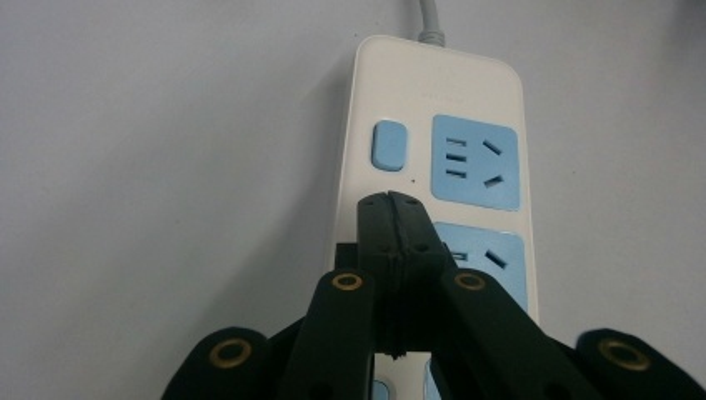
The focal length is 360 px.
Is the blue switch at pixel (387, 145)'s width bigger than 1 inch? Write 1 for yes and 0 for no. 0
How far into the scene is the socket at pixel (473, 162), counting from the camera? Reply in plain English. Along the camera's viewing axis, the socket at pixel (473, 162) is 13.0 centimeters out.
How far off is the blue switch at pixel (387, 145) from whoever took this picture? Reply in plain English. From the viewpoint of this photo, the blue switch at pixel (387, 145) is 12.5 centimeters away.
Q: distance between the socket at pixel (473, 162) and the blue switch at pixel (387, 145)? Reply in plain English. The distance separating the socket at pixel (473, 162) and the blue switch at pixel (387, 145) is roughly 3.2 centimeters.
